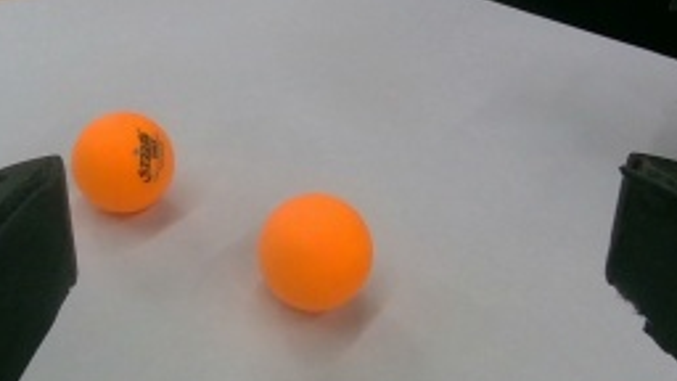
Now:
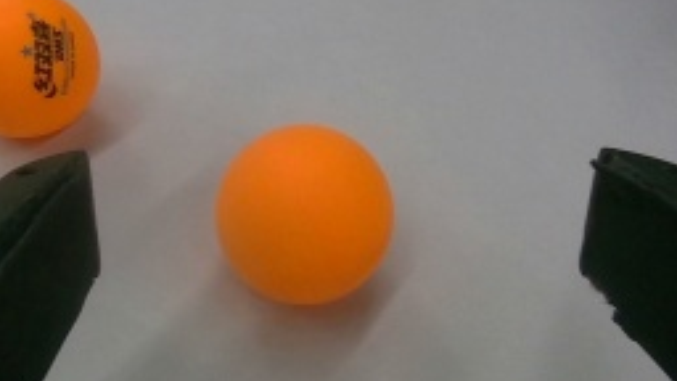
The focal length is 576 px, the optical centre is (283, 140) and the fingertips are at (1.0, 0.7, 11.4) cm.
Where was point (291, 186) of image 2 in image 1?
[306, 226]
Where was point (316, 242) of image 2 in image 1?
[322, 259]
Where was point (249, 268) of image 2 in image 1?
[279, 281]
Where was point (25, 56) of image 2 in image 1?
[134, 155]
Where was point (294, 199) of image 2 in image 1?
[309, 234]
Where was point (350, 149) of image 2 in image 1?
[343, 206]
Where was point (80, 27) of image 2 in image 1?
[166, 139]
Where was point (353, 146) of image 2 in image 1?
[346, 205]
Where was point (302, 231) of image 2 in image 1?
[313, 253]
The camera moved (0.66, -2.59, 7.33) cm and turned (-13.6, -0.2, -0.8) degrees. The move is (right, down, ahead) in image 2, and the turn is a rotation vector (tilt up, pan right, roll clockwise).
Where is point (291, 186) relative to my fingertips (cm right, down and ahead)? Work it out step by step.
Same point in image 1: (306, 226)
Lens distortion: small
Corrected for the turn = (306, 226) rotated by (13.6, 0.2, 0.8) degrees = (308, 89)
Shift in y = 89 - 186 = -97 px
Pixels from centre = 89 - 140 = -51 px
Depth = (focal length * move down - pixels from centre * move ahead) / shift = (576 * (-2.59) - (-51) * 7.33) / (-97) = (-1491.84 - (-373.83)) / (-97) = -1118.01 / (-97) = 11.5 cm
Right of the camera = (x - centre x) * depth / focal length = (291 - 283) * 11.5 / 576 = 0.2 cm
Down from the camera = (y - centre y) * depth / focal length = (186 - 140) * 11.5 / 576 = 0.9 cm
Offset = (right, down, depth) - fingertips = (0.2, 0.9, 11.5) - (1.0, 0.7, 11.4) = (-0.8, 0.2, 0.1) cm
Between the fingers? yes
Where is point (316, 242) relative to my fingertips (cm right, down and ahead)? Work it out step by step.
Same point in image 1: (322, 259)
Lens distortion: small
Corrected for the turn = (322, 259) rotated by (13.6, 0.2, 0.8) degrees = (323, 121)
Shift in y = 121 - 242 = -121 px
Pixels from centre = 121 - 140 = -19 px
Depth = (focal length * move down - pixels from centre * move ahead) / shift = (576 * (-2.59) - (-19) * 7.33) / (-121) = (-1491.84 - (-139.27)) / (-121) = -1352.57 / (-121) = 11.2 cm
Right of the camera = (x - centre x) * depth / focal length = (316 - 283) * 11.2 / 576 = 0.6 cm
Down from the camera = (y - centre y) * depth / focal length = (242 - 140) * 11.2 / 576 = 2.0 cm
Offset = (right, down, depth) - fingertips = (0.6, 2.0, 11.2) - (1.0, 0.7, 11.4) = (-0.4, 1.3, -0.2) cm
Between the fingers? maybe
